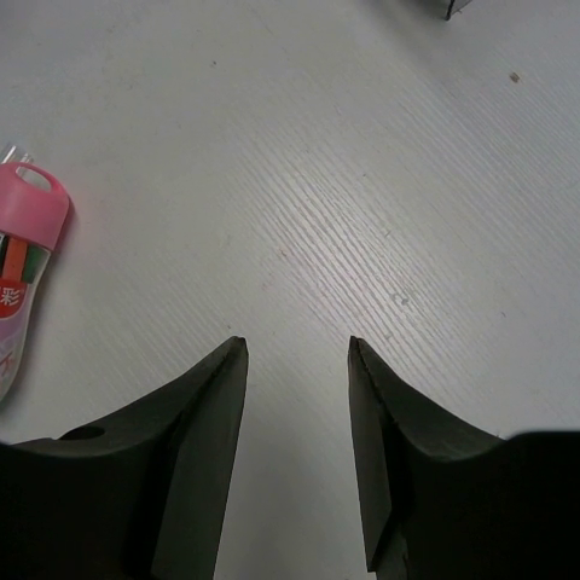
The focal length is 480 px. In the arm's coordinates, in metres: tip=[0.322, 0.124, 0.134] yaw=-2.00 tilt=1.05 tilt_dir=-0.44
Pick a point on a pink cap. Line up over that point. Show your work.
Pink cap: pixel (11, 206)
Spot straight below the gripper: (303, 362)
Offset right in the picture ~ -0.153 m
Offset up in the picture ~ 0.078 m
Picture right, in the arm's axes = (cos(yaw), sin(yaw)) = (cos(-2.00), sin(-2.00)) = (-0.416, -0.909)
Picture up, in the arm's axes = (-sin(yaw), cos(yaw)) = (0.909, -0.416)
Move = offset right * picture right + offset up * picture up = -0.153 * (-0.416, -0.909) + 0.078 * (0.909, -0.416) = (0.135, 0.107) m
New position = tip + move = (0.322, 0.124) + (0.135, 0.107) = (0.457, 0.231) m
Length of the move = sqrt(0.135**2 + 0.107**2) = 0.172 m
Lined up to begin with (within 0.02 m)? 0.172 >= 0.02, so no
